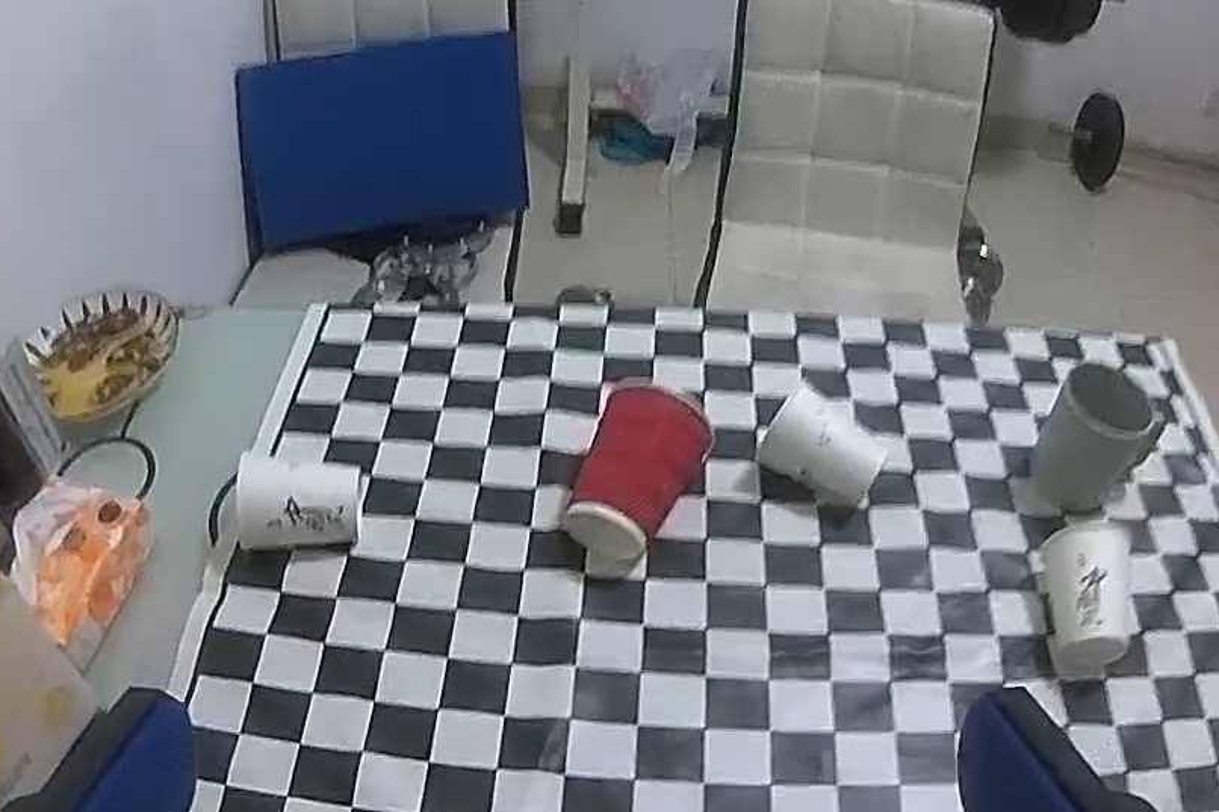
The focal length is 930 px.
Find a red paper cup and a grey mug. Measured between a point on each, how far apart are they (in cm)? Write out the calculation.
Red paper cup: at (646, 455), depth ≈ 65.9 cm
Grey mug: at (1100, 428), depth ≈ 64.2 cm
Difference across the image ≈ 35.8 cm
Depth difference = 65.9 − 64.2 = 1.7 cm
Total distance = √(difference across the image² + depth difference²) = √(35.8² + 1.7²) = 35.8 cm
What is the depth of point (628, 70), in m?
2.38
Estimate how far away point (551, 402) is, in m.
0.79
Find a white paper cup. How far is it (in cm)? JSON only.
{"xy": [1092, 613], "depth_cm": 57.7}
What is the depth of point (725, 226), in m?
1.48
